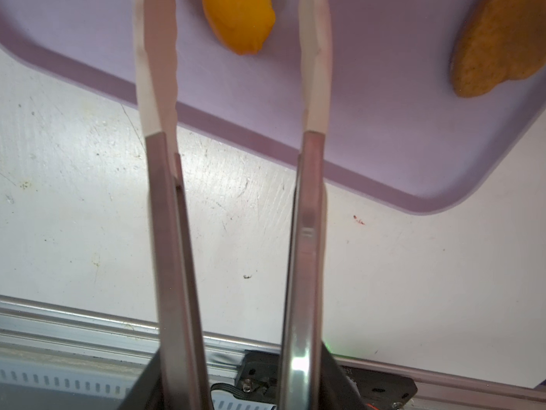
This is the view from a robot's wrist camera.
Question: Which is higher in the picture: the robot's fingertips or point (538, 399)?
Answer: the robot's fingertips

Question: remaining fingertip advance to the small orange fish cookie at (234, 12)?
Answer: 8.4 centimeters

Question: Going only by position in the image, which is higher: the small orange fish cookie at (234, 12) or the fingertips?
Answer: the small orange fish cookie at (234, 12)

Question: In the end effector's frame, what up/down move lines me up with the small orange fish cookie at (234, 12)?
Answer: up by 10.4 centimeters

